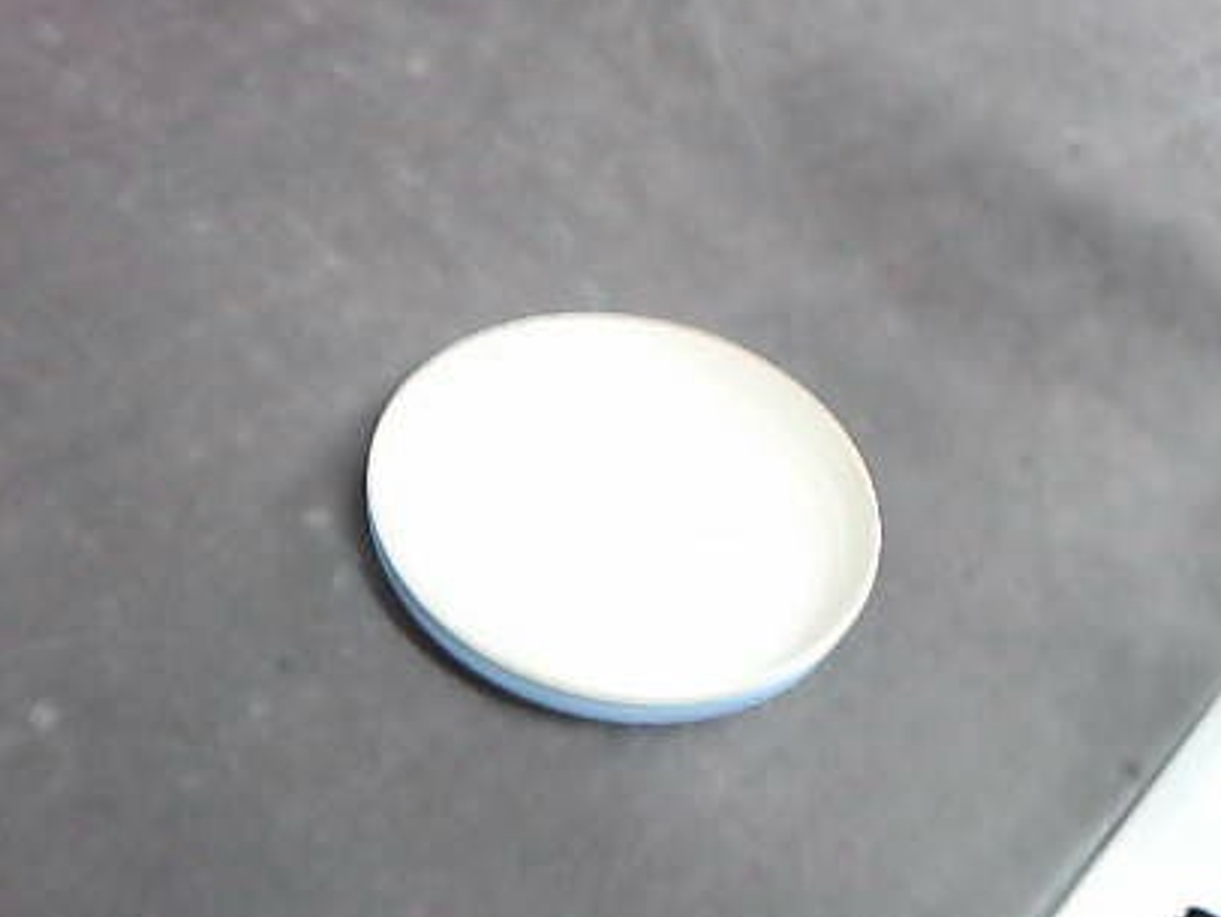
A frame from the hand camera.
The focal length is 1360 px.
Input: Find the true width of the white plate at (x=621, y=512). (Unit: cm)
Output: About 20.8 cm, judging by the image.
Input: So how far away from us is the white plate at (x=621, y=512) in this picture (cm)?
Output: The depth is 56.0 cm.
